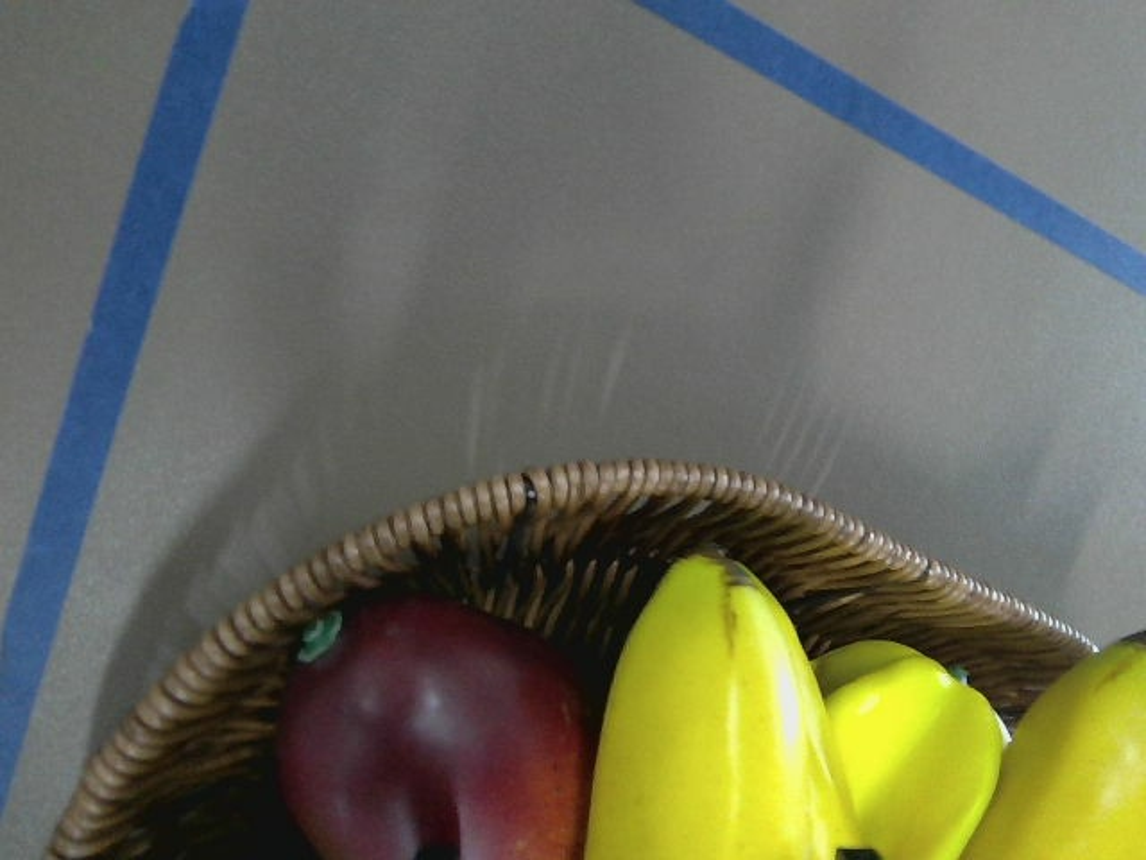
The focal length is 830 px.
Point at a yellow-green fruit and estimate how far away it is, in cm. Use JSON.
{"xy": [912, 733], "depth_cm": 20.2}
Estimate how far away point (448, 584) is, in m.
0.184
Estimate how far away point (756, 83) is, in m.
0.196
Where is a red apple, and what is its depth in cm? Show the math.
Position in the image: (430, 733)
Edge pixels: (283, 729), (584, 729)
Size in the image = 584 - 283 = 301 px
Physical size: about 5.8 cm
Distance from the camera = focal length * physical size / size in the image = 830 * 5.8 / 301 = 16.0 cm
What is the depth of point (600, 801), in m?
0.153
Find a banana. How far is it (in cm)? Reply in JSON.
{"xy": [715, 719], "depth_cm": 14.4}
